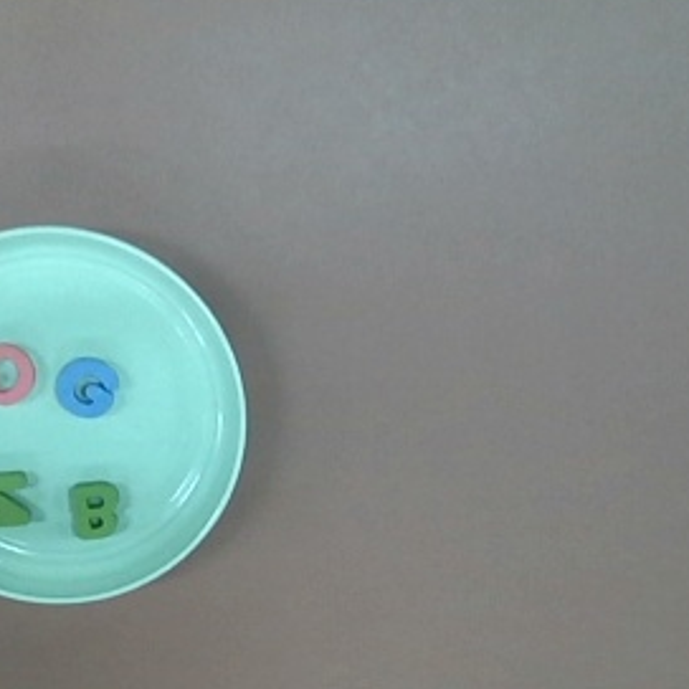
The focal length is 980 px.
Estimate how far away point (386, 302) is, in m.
0.514
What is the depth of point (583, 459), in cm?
53.6
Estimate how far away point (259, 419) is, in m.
0.530
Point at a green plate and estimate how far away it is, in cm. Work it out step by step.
Position in the image: (51, 404)
Opposite edges: (51, 229), (51, 601)
Apparent span = 601 - 229 = 372 px
Real span ≈ 19.7 cm
Depth = focal length × real span / apparent span = 980 × 19.7 / 372 = 51.9 cm
